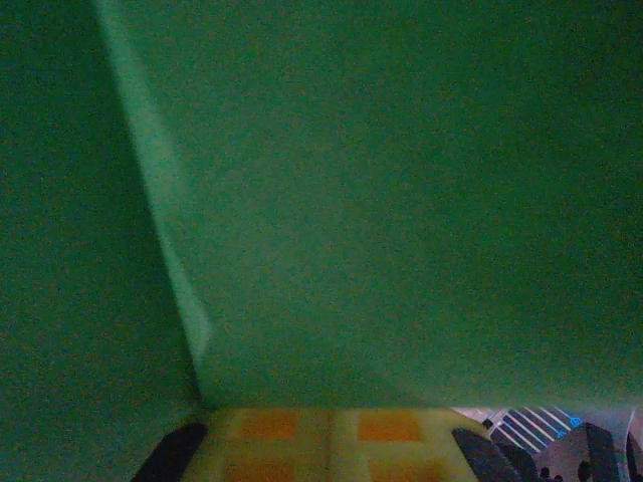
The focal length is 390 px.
- the surface at (596,275)–the surface at (626,370) distance: 21 mm
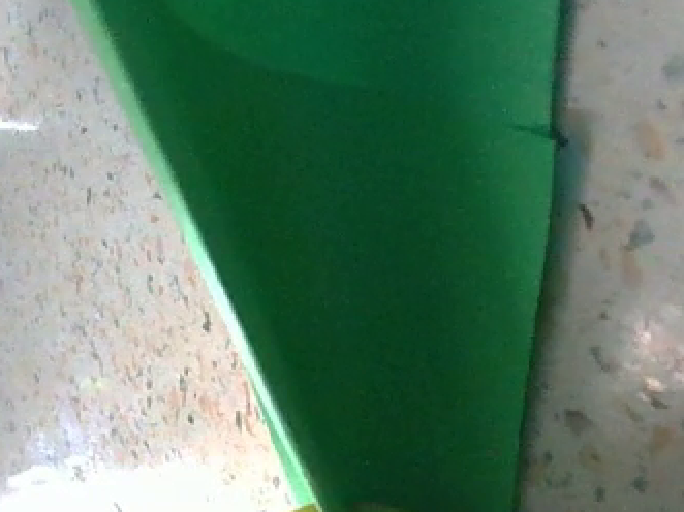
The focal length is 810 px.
- the surface at (470,457)–the surface at (465,246) distance: 22 mm
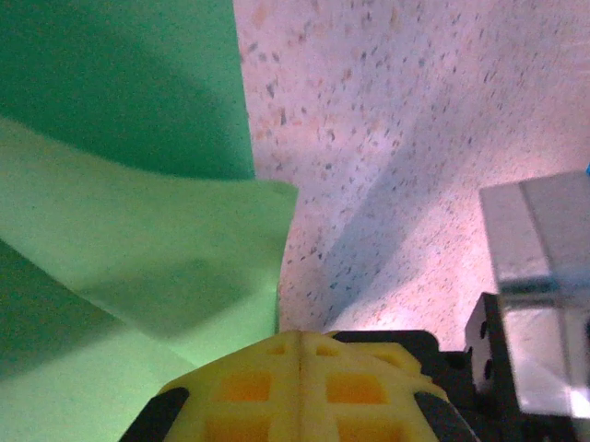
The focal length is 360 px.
- the surface at (488,98)–the surface at (130,362) distance: 201 mm
